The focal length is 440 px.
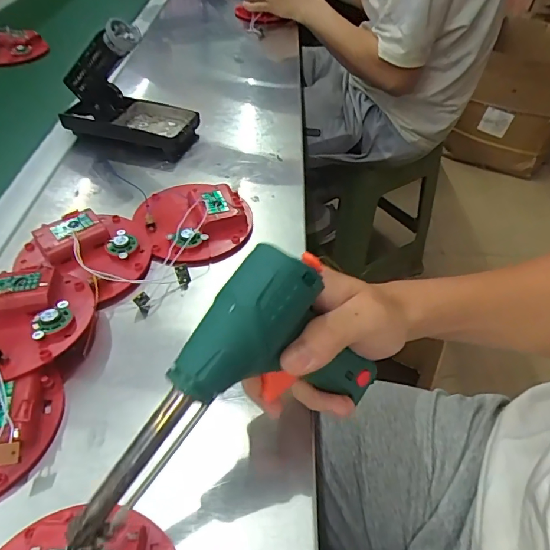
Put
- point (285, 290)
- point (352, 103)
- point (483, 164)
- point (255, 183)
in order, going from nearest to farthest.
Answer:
point (285, 290), point (255, 183), point (352, 103), point (483, 164)

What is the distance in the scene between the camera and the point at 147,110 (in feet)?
2.005

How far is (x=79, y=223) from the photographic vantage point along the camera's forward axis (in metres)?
0.428

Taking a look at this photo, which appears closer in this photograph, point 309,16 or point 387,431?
point 387,431

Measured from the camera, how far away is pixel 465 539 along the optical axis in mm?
373

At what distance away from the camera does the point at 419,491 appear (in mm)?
415

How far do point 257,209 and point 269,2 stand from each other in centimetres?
66.3

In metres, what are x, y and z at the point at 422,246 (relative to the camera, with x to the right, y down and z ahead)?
(0.472, -0.092, 1.399)

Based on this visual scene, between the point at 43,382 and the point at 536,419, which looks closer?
the point at 43,382

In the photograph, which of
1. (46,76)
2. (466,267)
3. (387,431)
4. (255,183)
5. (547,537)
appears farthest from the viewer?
(466,267)

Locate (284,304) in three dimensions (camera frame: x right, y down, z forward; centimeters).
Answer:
(0.5, 1.4, 21.5)

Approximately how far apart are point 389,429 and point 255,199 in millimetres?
287

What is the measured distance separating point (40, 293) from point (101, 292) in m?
0.048

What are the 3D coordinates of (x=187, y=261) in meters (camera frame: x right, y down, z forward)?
(-0.084, -0.013, 0.419)

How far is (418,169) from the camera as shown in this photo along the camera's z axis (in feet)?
3.794

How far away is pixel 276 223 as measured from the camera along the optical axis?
0.465m

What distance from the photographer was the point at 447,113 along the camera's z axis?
0.933 m

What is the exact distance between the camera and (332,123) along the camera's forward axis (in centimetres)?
95.1

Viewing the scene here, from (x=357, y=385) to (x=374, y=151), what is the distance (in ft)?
2.568

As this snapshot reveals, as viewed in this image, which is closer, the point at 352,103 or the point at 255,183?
the point at 255,183

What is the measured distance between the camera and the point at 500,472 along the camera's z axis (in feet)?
1.229

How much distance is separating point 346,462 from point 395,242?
1.012 meters

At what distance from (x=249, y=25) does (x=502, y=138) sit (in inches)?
52.00
